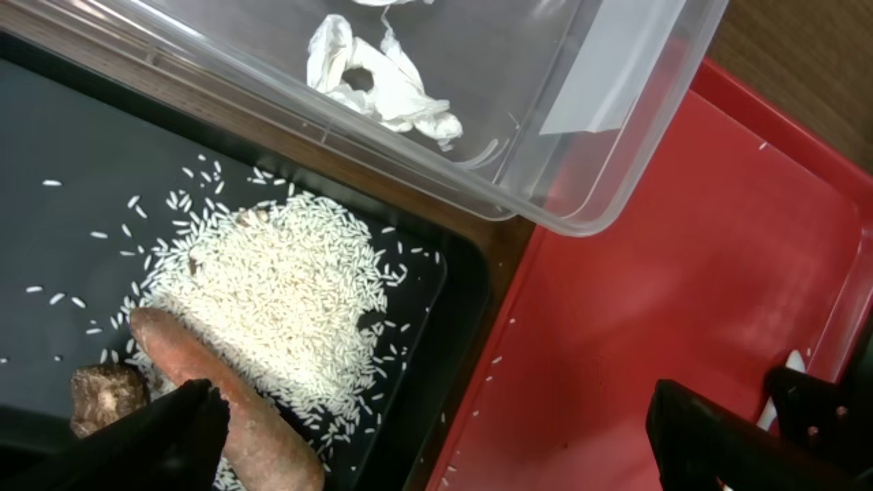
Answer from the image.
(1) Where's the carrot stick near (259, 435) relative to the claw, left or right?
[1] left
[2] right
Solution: 1
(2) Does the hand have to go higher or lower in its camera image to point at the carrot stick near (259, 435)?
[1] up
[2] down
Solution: 2
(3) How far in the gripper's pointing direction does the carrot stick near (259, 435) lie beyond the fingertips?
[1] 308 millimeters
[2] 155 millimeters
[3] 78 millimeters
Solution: 3
